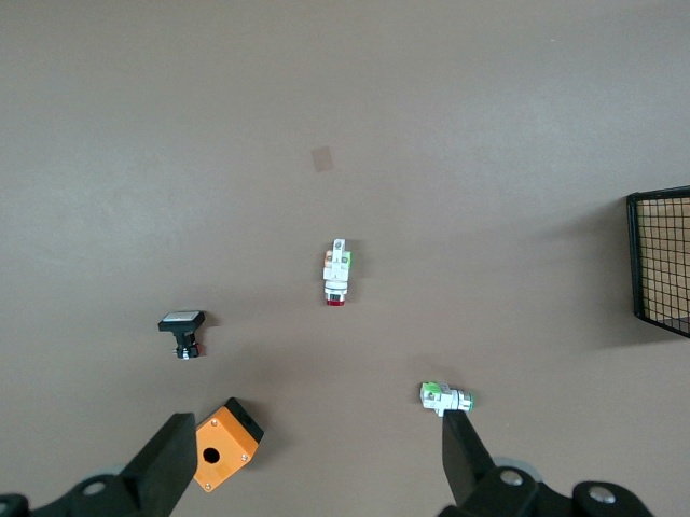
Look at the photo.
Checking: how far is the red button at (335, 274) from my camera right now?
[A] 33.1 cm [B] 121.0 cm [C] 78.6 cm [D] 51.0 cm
D
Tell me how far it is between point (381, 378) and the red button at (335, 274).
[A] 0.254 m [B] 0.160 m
B
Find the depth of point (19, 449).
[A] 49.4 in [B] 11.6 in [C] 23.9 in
C
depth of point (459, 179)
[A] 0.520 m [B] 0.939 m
A
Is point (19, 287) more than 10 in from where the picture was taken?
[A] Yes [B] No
A
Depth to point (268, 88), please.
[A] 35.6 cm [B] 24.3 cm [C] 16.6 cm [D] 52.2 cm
D
